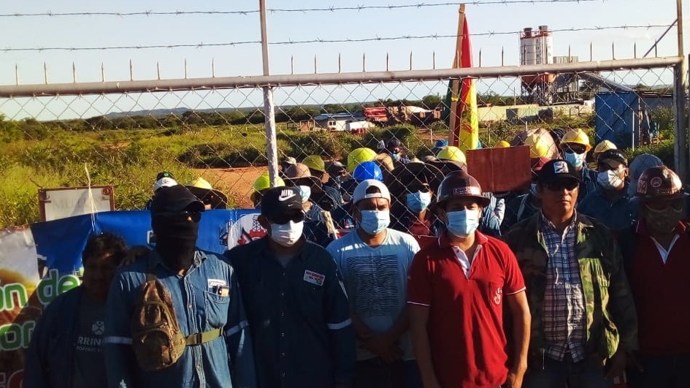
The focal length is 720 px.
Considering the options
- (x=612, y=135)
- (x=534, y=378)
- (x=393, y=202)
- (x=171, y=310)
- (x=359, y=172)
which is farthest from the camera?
(x=612, y=135)

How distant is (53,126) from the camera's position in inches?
291

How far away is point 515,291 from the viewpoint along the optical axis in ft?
11.9

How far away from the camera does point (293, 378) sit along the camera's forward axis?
3.64 m

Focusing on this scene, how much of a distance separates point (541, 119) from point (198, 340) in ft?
20.9

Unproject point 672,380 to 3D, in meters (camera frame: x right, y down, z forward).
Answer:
(1.90, 1.08, 4.03)

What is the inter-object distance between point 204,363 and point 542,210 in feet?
6.61

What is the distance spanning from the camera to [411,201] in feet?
17.0

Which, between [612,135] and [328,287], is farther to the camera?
[612,135]

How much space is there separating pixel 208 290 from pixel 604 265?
212 cm

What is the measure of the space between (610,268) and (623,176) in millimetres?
1594

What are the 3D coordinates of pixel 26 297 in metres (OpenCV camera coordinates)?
(-1.94, 0.63, 4.48)

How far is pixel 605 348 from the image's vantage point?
3762 mm

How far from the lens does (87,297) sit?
3551mm

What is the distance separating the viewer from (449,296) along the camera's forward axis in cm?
355

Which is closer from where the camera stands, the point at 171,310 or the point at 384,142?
the point at 171,310

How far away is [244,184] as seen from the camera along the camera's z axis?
670 inches

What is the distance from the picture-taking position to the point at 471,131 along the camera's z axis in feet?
19.8

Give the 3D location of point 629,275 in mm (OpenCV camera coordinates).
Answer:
(1632, 468, 4008)

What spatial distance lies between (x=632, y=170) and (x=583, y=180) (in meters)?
0.72

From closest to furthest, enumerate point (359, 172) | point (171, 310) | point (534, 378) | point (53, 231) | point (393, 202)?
point (171, 310) → point (534, 378) → point (53, 231) → point (393, 202) → point (359, 172)

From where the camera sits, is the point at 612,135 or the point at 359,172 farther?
the point at 612,135

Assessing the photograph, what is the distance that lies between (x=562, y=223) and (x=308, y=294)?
146 cm
